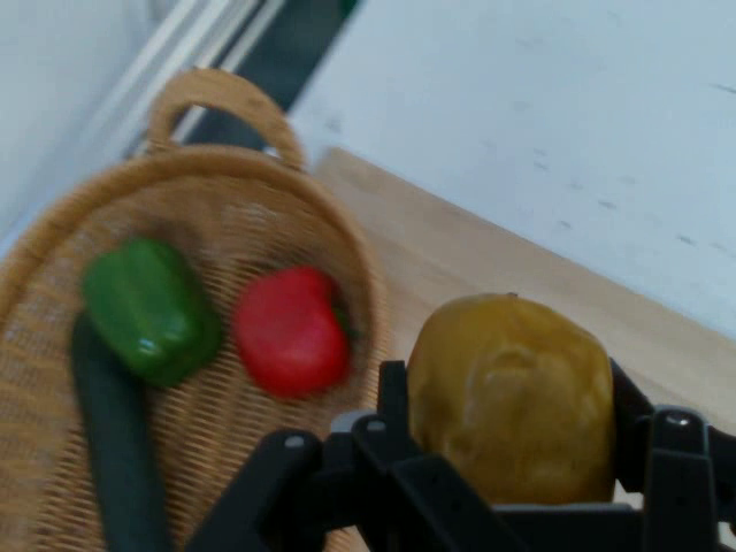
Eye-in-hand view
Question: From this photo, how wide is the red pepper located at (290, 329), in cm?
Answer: 6.1 centimetres

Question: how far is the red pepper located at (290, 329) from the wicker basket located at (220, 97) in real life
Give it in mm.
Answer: 145 millimetres

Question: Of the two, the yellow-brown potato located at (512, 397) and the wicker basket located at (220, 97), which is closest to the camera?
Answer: The yellow-brown potato

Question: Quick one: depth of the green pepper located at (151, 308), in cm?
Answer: 43.4 centimetres

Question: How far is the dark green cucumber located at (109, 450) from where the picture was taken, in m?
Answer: 0.428 metres

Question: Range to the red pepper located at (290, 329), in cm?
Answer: 39.2 centimetres

